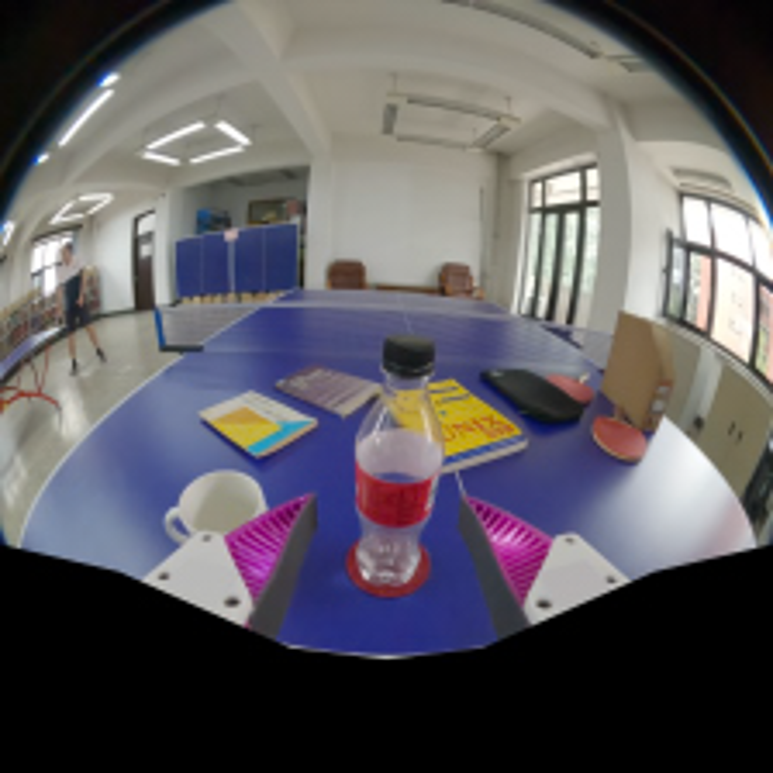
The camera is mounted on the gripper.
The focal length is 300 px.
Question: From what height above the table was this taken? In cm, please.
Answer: roughly 29.7 centimetres

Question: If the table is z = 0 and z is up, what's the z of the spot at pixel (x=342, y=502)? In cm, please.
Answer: roughly 0.0 centimetres

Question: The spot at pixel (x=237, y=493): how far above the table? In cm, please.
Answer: roughly 6.8 centimetres

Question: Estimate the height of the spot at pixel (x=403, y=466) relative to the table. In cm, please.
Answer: roughly 17.8 centimetres

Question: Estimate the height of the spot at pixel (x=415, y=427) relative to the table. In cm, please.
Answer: roughly 20.0 centimetres

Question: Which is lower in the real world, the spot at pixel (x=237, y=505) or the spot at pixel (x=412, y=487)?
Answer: the spot at pixel (x=237, y=505)

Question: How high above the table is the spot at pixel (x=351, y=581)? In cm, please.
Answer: roughly 0.0 centimetres

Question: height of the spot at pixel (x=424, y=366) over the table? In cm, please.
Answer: roughly 23.6 centimetres

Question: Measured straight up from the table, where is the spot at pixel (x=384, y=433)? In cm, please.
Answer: roughly 19.4 centimetres

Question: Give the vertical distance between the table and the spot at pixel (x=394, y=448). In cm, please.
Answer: roughly 18.8 centimetres

